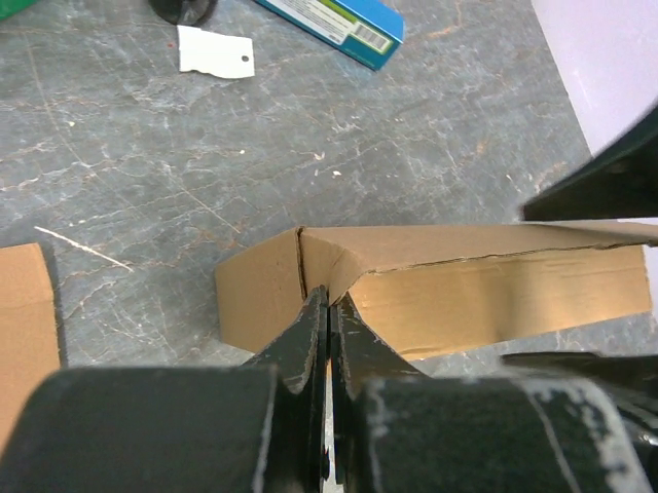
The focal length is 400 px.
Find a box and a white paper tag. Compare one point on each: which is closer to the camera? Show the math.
Box: pixel (366, 30), depth ≈ 42.5 cm
White paper tag: pixel (213, 53), depth ≈ 37.2 cm
Comparison: 37.2 < 42.5
Closer to the camera: white paper tag
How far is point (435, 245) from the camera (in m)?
0.148
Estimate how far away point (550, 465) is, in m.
0.029
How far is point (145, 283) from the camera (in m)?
0.303
